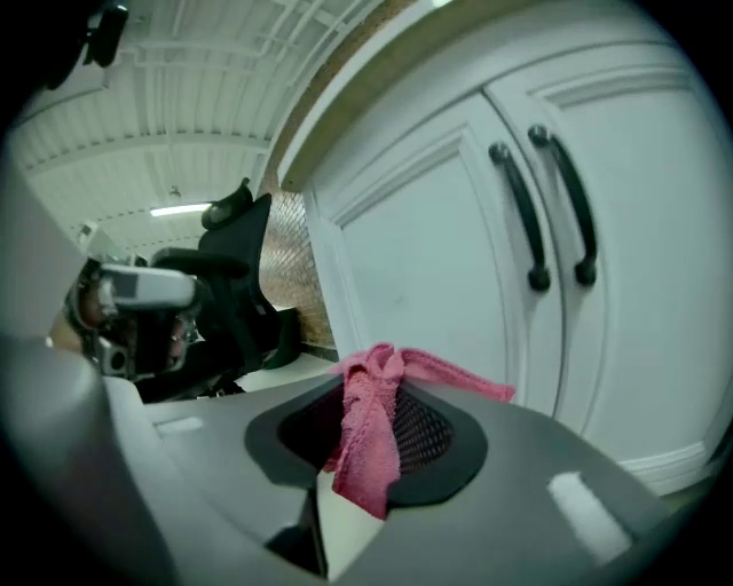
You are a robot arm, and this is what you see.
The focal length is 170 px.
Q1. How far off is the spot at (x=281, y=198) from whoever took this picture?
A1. 165.0 centimetres.

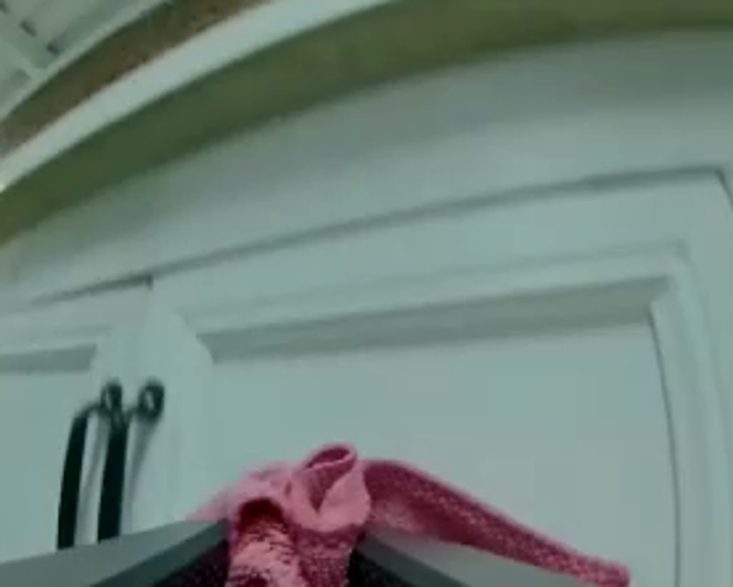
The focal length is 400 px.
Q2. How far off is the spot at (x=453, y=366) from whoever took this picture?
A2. 15.2 centimetres.

